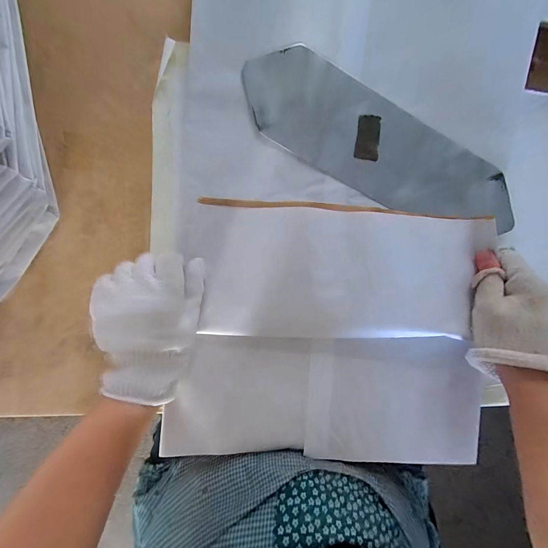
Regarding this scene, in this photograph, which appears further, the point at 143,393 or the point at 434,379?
the point at 434,379

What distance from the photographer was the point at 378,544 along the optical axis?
271mm

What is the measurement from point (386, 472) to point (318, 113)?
417 millimetres

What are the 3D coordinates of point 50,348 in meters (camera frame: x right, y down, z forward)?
(-0.230, 0.077, 0.306)

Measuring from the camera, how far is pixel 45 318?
30.4 cm

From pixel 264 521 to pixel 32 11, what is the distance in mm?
540

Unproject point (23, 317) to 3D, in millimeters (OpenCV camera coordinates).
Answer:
(-252, 44, 299)

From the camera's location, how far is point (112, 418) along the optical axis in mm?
264

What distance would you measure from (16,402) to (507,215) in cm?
55.7

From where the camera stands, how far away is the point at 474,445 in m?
0.34

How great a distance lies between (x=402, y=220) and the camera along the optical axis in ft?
1.02

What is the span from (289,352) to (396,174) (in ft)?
0.74

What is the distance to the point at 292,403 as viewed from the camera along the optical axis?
324mm

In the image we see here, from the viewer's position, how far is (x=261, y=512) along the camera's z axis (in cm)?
27.7

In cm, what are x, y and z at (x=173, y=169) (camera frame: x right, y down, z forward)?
(-10.5, -10.9, 31.0)

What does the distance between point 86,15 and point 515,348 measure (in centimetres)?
53.2

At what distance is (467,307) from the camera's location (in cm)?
31.5

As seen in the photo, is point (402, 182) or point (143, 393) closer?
point (143, 393)

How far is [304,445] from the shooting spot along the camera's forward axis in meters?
0.32

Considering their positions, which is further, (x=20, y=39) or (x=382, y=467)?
(x=382, y=467)

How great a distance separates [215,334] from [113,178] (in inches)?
7.64
